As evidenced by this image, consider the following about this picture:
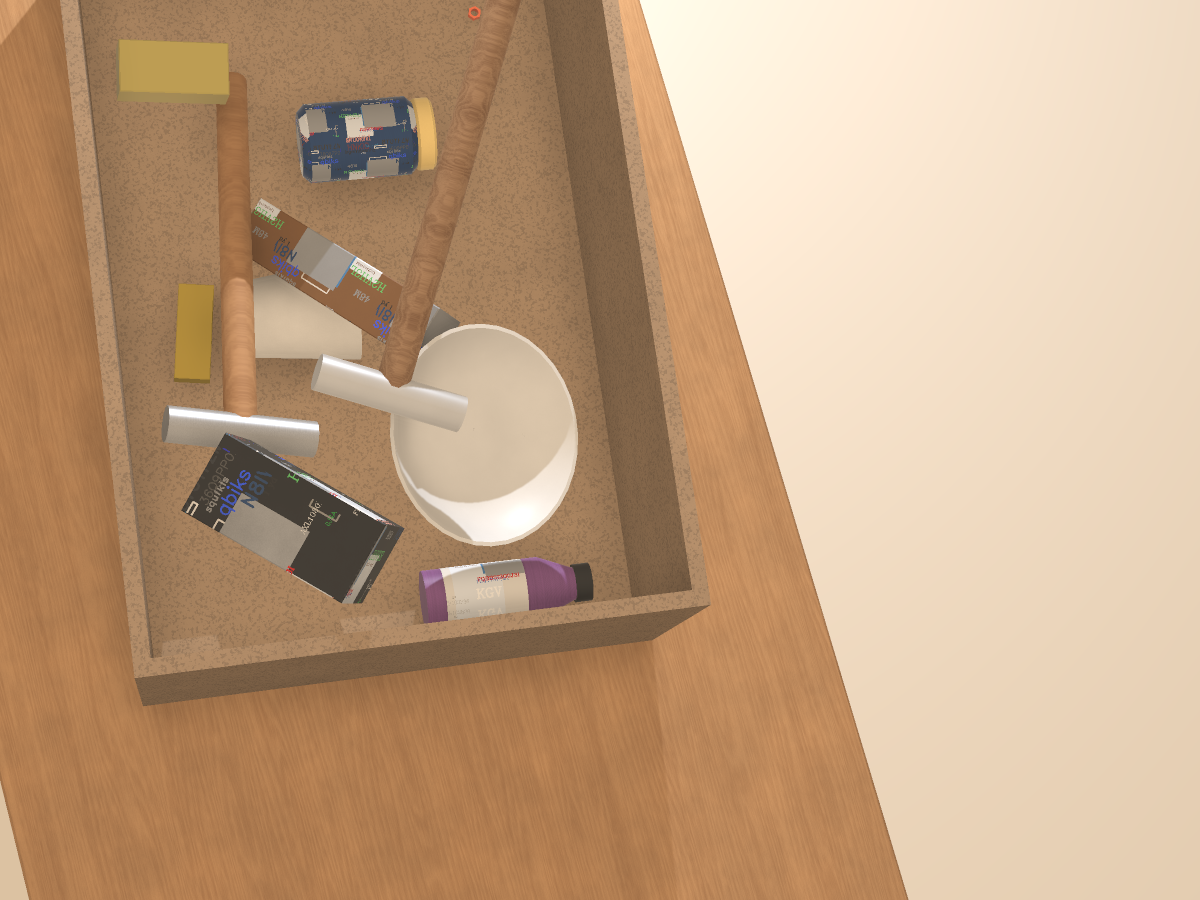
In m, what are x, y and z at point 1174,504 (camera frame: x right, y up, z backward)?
(0.650, -0.062, -2.600)

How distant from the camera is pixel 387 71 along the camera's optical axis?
188.1 cm

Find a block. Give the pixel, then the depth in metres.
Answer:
[194, 333], 1.797 metres

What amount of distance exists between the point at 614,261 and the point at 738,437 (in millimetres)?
208

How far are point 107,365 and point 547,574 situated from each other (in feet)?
1.28

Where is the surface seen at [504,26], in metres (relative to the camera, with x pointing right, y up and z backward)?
(-0.069, 0.305, -1.653)

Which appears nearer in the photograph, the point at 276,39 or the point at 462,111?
the point at 462,111

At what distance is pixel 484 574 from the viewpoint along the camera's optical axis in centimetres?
176.8

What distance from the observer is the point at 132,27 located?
6.077 feet

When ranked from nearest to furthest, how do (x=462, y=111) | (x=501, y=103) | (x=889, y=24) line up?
(x=462, y=111) < (x=501, y=103) < (x=889, y=24)

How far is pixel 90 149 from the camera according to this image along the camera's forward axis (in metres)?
1.60

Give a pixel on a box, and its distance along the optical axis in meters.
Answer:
(292, 519), 1.576 meters

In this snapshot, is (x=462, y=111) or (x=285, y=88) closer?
(x=462, y=111)

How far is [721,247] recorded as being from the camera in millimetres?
2569

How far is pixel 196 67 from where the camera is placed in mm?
1775

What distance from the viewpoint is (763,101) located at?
2.61 m

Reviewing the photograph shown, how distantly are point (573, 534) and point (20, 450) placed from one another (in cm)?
43.5

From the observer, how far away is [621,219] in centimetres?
171.0

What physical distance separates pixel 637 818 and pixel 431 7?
683 mm
